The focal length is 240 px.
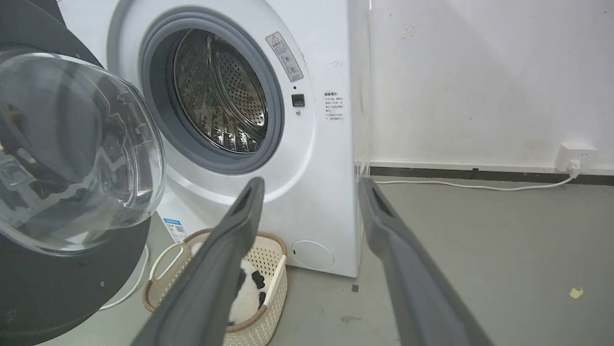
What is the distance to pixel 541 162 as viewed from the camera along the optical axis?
80.6cm

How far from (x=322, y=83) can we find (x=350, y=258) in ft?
1.33

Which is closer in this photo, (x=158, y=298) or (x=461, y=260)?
(x=158, y=298)

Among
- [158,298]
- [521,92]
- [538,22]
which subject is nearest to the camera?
[158,298]

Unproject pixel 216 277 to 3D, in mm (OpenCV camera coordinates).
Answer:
(-25, 30, 66)

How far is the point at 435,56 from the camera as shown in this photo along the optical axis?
0.75 m

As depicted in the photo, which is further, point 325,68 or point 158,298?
point 158,298

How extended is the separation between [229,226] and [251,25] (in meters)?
0.40

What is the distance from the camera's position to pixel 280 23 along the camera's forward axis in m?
0.36

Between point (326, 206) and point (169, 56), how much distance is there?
0.47 meters

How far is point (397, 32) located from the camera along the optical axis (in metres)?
0.75

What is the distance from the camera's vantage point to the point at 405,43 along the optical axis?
2.480 feet

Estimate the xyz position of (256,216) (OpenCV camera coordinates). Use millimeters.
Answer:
(-19, 19, 94)

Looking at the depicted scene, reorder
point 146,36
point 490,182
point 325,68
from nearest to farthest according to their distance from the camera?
point 325,68 < point 146,36 < point 490,182

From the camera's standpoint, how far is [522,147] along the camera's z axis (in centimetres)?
80.2

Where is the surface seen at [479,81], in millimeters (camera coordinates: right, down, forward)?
(564, -285, 746)

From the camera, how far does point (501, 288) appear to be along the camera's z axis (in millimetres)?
548

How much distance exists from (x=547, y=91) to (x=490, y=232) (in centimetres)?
48.1

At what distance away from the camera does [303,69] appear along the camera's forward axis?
0.39 meters

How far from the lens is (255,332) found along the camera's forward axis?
1.459 ft

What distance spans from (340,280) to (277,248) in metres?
0.20

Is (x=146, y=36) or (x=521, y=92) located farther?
(x=521, y=92)

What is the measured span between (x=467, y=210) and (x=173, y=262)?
908 millimetres
